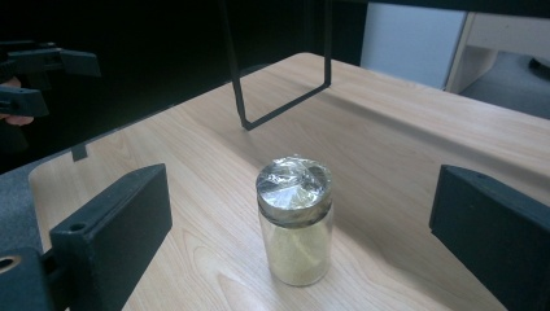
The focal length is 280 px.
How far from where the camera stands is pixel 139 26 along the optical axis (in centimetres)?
87.3

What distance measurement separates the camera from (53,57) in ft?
1.321

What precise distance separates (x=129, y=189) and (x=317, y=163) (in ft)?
0.661

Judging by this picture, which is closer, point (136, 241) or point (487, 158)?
point (136, 241)

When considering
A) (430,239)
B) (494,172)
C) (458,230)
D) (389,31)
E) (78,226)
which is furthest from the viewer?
(389,31)

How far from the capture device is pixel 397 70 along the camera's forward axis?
69.71 inches

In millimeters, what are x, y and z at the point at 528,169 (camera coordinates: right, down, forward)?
(349, 18, 386)

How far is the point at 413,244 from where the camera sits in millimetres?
318

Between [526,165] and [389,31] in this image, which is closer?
[526,165]

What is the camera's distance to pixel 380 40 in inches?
69.10

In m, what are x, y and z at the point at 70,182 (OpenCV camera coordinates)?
(-0.347, 0.044, 0.477)

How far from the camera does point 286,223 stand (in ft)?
0.798

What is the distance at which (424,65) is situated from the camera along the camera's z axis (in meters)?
1.617

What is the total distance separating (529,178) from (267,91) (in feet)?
1.640

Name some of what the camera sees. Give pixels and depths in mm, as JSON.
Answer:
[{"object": "foil-capped jar", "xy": [295, 219], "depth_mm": 239}, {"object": "bench", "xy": [402, 130], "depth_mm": 491}]

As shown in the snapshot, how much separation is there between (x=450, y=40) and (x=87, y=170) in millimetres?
1682

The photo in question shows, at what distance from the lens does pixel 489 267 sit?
7.5 cm

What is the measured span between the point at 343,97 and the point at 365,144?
6.72 inches
